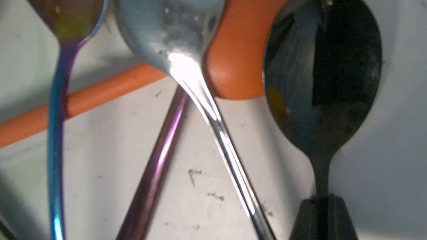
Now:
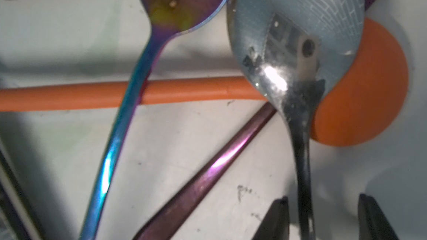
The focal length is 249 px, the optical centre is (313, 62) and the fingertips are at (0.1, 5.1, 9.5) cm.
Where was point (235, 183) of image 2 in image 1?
[185, 169]
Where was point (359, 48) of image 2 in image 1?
[227, 0]
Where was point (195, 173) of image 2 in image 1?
[145, 169]
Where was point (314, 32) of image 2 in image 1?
[200, 4]
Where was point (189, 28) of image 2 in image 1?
[89, 33]
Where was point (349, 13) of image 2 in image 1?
out of view
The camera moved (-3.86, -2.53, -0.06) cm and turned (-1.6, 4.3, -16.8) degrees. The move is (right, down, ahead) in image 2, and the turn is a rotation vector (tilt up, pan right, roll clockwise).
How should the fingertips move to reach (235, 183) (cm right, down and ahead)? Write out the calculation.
In image 1: (185, 169)
Lens distortion: small
Corrected for the turn = (185, 169) rotated by (1.6, -4.3, 16.8) degrees = (136, 120)
Disparity in x = 136 - 235 = -99 px
Pixels from centre = 136 - 313 = -177 px
Depth = (focal length × move right - pixels from centre × move ahead) / disparity = (249 × (-3.86) - (-177) × (-0.06)) / (-99) = (-961.14 - 10.62) / (-99) = -971.76 / (-99) = 9.8 cm
Right of the camera ≈ -3.1 cm
Down from the camera ≈ 4.5 cm
Offset = (right, down, depth) - fingertips = (-3.1, 4.5, 9.8) - (0.1, 5.1, 9.5) = (-3.2, -0.6, 0.3) cm
Would closing now pinch that exact spot? maybe
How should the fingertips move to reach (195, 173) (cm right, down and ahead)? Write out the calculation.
In image 1: (145, 169)
Lens distortion: small
Corrected for the turn = (145, 169) rotated by (1.6, -4.3, 16.8) degrees = (94, 109)
Disparity in x = 94 - 195 = -101 px
Pixels from centre = 94 - 313 = -219 px
Depth = (focal length × move right - pixels from centre × move ahead) / disparity = (249 × (-3.86) - (-219) × (-0.06)) / (-101) = (-961.14 - 13.14) / (-101) = -974.28 / (-101) = 9.6 cm
Right of the camera ≈ -4.6 cm
Down from the camera ≈ 4.0 cm
Offset = (right, down, depth) - fingertips = (-4.6, 4.0, 9.6) - (0.1, 5.1, 9.5) = (-4.7, -1.1, 0.1) cm
Would closing now pinch that exact spot? maybe
